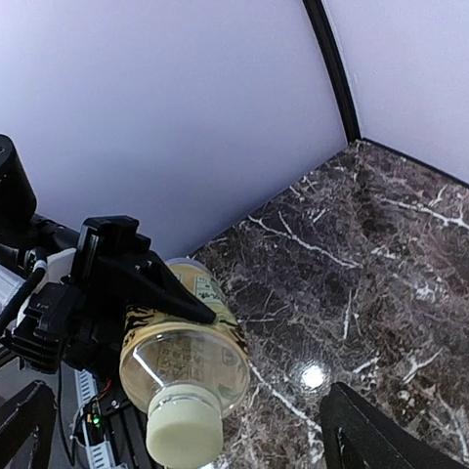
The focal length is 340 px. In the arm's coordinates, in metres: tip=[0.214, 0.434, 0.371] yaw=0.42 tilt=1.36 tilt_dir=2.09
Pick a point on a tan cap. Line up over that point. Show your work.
Tan cap: pixel (185, 429)
Spot straight below the gripper: (216, 425)
Error right in the picture ≈ -0.011 m
Error up in the picture ≈ -0.002 m
Picture right, in the arm's axes = (cos(yaw), sin(yaw)) = (cos(0.42), sin(0.42)) = (0.913, 0.408)
Picture up, in the arm's axes = (-sin(yaw), cos(yaw)) = (-0.408, 0.913)
Move = error right × picture right + error up × picture up = -0.011 × (0.913, 0.408) + (-0.002) × (-0.408, 0.913) = (-0.009, -0.006) m
Goal = tip + move = (0.214, 0.434) + (-0.009, -0.006) = (0.205, 0.428) m
Length of the move = √((-0.009)² + (-0.006)²) = 0.011 m
Lined up to begin with (within 0.02 m)? 0.011 < 0.02, so yes
